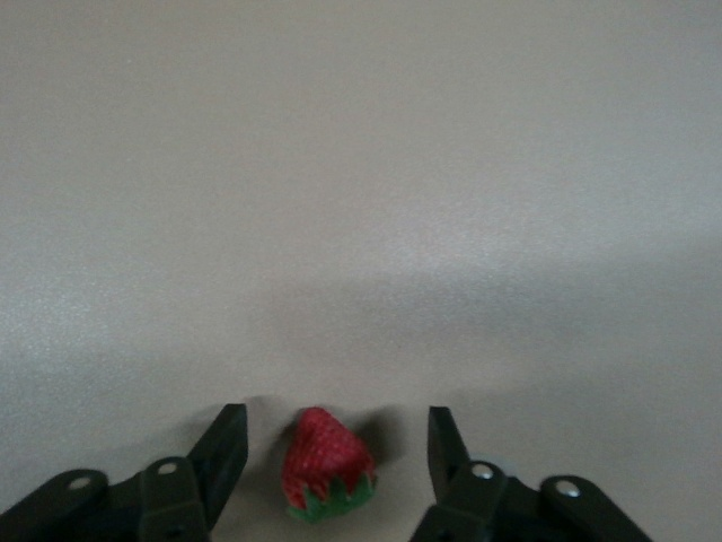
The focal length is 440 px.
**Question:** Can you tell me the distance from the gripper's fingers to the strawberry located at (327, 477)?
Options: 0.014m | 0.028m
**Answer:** 0.028m

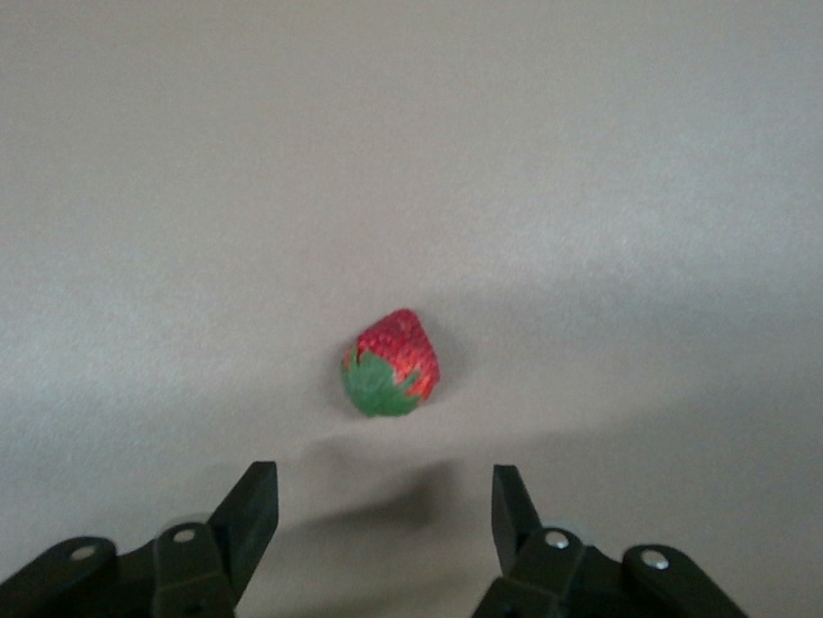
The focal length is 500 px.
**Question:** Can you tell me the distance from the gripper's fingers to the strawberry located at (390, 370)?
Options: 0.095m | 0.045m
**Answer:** 0.045m

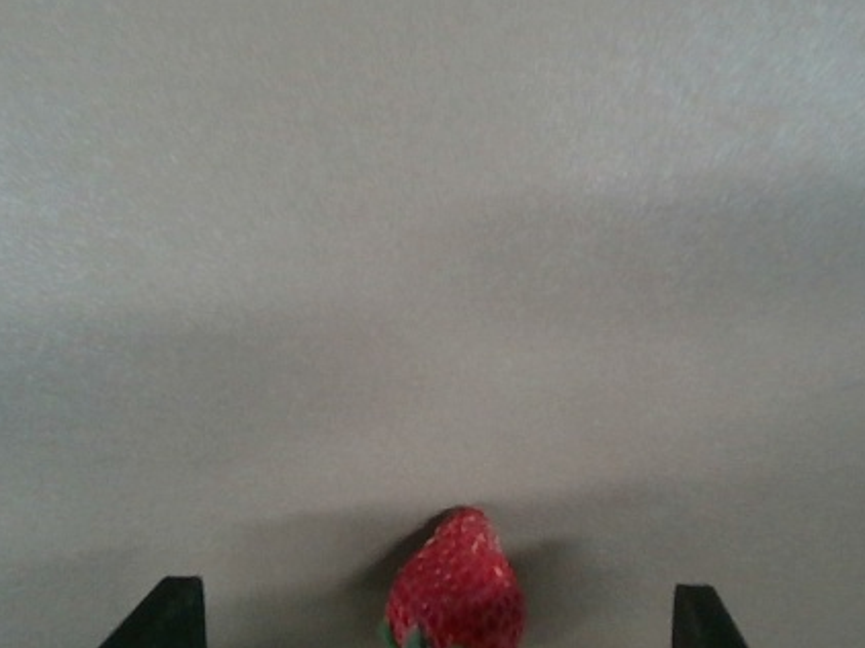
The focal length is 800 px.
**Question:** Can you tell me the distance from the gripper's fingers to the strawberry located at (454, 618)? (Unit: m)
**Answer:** 0.004m

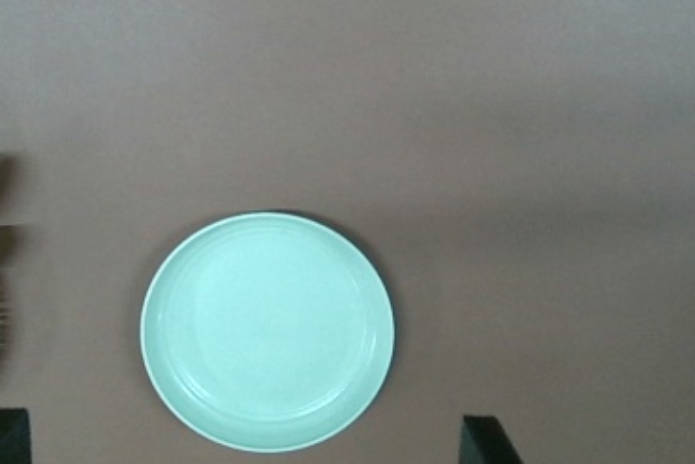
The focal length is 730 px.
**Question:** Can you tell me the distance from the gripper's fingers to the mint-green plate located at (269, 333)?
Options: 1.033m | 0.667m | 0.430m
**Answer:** 0.430m

